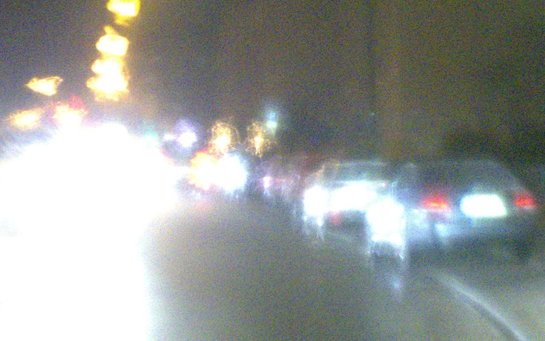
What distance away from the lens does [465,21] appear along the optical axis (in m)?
68.2

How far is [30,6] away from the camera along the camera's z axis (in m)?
50.8

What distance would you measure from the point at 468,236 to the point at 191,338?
9202 mm

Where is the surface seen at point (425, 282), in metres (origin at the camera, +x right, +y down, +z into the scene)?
(2.10, 1.53, 21.28)

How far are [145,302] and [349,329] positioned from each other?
2.96 metres

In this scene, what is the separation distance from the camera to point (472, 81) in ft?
224

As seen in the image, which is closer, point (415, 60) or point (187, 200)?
point (187, 200)

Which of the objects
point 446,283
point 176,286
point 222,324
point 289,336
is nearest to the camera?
point 289,336

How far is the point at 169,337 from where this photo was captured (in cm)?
1257

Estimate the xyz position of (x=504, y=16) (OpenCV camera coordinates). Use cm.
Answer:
(1021, -671, 6831)

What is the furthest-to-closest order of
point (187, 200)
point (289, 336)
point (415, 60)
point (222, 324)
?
point (415, 60) > point (187, 200) > point (222, 324) > point (289, 336)

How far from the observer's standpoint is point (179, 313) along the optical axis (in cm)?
1485

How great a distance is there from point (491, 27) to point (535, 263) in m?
48.0

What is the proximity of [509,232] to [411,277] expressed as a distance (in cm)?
149

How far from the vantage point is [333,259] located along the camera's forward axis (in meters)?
32.4

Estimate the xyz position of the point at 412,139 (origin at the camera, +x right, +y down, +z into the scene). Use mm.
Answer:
(6201, -1363, 68932)

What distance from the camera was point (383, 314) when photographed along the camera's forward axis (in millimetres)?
15603

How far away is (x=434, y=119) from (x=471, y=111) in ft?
5.47

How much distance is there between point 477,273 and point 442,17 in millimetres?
47934

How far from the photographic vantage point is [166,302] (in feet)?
54.5

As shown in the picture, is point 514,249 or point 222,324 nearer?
point 222,324

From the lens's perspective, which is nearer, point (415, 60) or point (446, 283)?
point (446, 283)

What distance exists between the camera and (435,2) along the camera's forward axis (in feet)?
224
